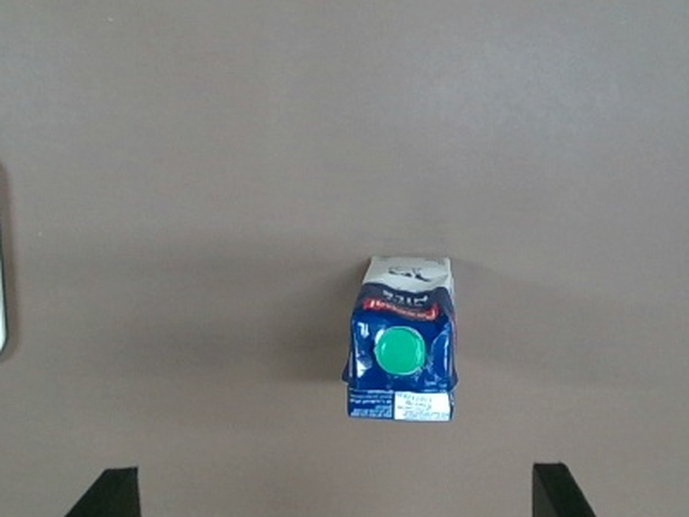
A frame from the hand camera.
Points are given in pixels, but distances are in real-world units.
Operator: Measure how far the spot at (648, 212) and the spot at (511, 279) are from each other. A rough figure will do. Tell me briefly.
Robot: roughly 6 inches
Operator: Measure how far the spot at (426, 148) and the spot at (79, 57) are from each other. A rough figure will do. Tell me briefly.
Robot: roughly 14 inches
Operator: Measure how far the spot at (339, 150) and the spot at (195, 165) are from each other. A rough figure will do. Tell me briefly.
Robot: roughly 6 inches
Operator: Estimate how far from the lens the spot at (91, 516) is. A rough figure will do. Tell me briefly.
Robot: Looks like 5 inches.
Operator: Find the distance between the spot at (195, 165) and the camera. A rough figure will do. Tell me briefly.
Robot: About 26 inches from the camera.
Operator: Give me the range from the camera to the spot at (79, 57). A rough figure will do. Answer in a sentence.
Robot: It's about 26 inches away.
